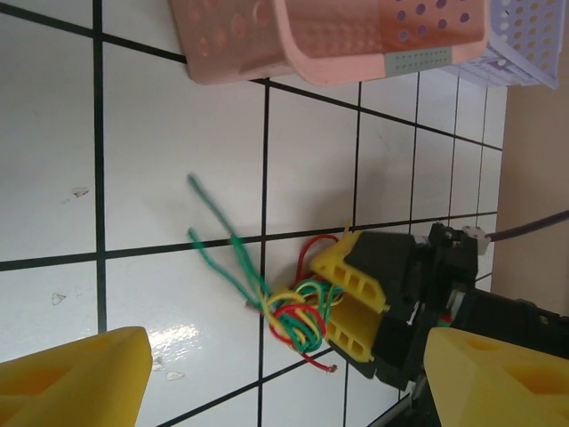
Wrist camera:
In the wrist camera view, aligning the jaws with the pink basket at (334, 42) takes a move of four centimetres right and seven centimetres up.
From the lens, the pink basket at (334, 42) is about twenty-six centimetres away.
